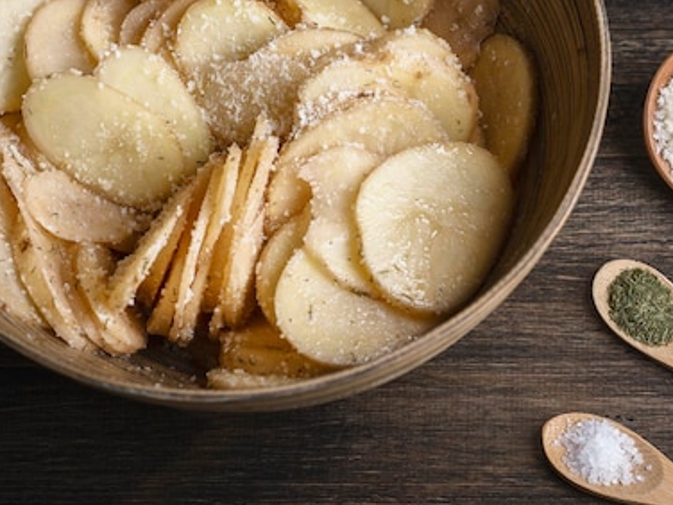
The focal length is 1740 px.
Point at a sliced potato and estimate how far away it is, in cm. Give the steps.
Position in the image: (242, 237)
Edges: (213, 333), (265, 120)
Size in pixels = sqrt((265 - 213)**2 + (333 - 120)**2) = 219 px
Actual size ~ 6.5 cm
Distance from the camera = focal length * actual size / size in pixels = 1740 * 6.5 / 219 = 51.6 cm
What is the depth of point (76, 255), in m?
0.53
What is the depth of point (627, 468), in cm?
55.3
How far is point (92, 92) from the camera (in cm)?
53.3
